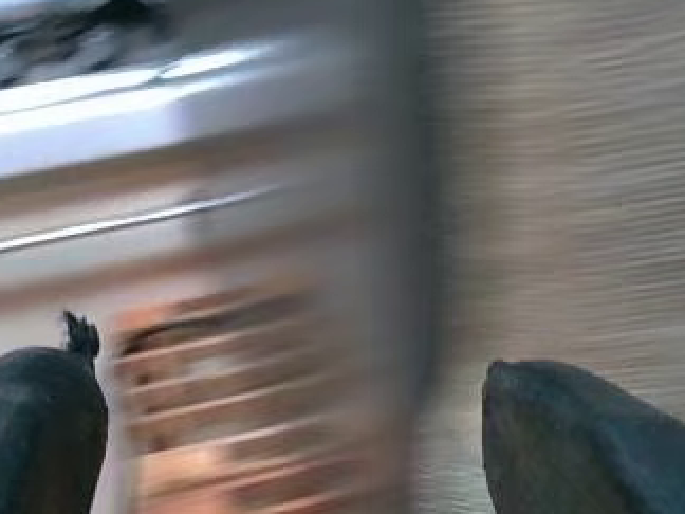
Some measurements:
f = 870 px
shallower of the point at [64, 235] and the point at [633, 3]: The point at [633, 3]
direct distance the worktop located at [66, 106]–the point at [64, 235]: 10 cm
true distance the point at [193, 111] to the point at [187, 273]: 14 cm
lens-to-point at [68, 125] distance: 60 cm
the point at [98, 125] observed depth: 61 cm
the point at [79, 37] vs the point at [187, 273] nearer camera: The point at [187, 273]
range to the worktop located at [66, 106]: 62 cm
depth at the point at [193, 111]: 60 cm
